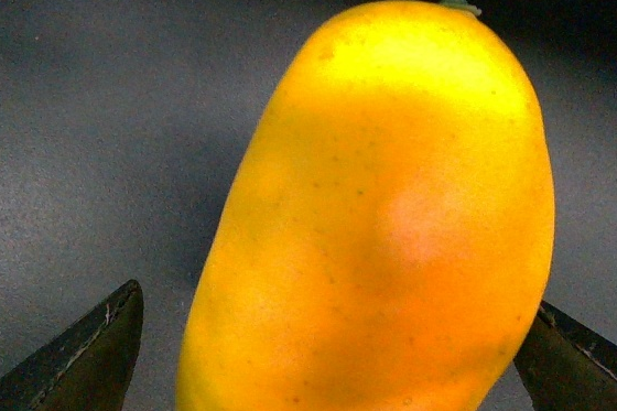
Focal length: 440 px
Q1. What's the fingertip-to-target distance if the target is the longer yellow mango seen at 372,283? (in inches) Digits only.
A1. 1.5

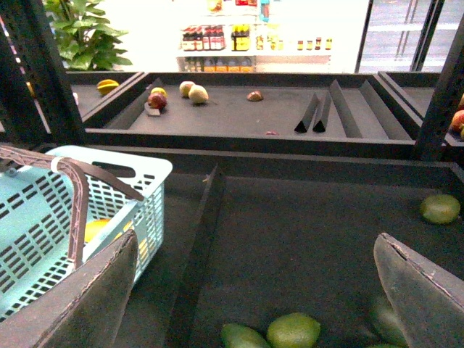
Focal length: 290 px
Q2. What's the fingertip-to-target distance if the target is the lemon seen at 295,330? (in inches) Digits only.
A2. 15.3

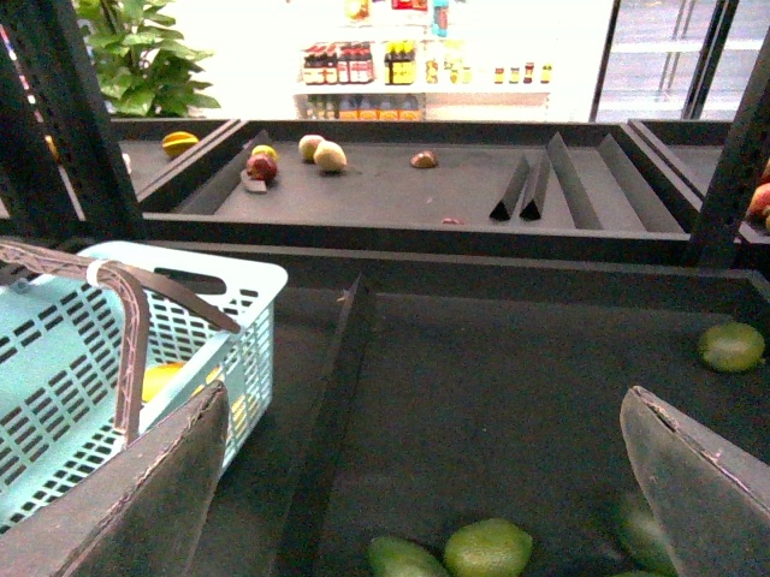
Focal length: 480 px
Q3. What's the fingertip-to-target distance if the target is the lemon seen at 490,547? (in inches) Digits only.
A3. 15.4

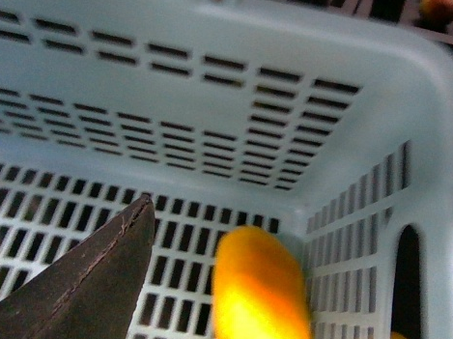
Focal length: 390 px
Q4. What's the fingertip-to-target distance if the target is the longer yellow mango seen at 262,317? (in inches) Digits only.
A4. 6.7

